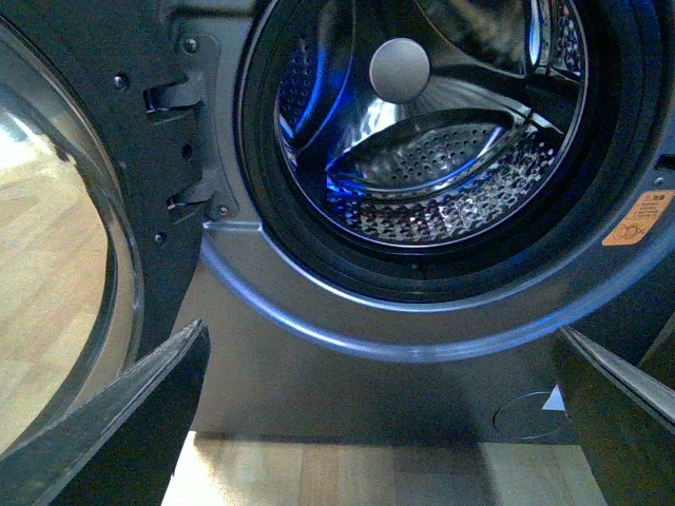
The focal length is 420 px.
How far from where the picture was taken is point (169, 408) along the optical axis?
81 millimetres

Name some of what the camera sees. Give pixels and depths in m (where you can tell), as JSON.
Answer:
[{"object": "drum", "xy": [444, 178]}, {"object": "machine", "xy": [347, 369], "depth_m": 0.544}]

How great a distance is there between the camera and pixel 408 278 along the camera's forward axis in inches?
19.09

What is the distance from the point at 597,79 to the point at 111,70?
411 millimetres

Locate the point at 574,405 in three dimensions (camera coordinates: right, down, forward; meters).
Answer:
(0.052, 0.032, 0.091)

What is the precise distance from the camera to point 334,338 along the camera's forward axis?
50.5cm

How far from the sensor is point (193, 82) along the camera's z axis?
0.344m

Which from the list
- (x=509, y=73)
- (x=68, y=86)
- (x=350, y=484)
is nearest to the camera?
(x=68, y=86)

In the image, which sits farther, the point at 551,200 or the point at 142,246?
the point at 551,200

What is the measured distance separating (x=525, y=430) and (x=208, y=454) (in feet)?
1.549

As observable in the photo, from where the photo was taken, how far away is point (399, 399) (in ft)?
1.899

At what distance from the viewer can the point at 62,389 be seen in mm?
312

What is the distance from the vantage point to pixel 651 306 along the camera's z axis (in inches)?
18.41

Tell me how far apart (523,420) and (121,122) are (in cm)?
60.8

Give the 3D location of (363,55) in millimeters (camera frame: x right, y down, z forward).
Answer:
(47, -366, 753)

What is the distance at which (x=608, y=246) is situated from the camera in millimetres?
436

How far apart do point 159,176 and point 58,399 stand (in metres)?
0.182

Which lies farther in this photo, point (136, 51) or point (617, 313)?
point (617, 313)
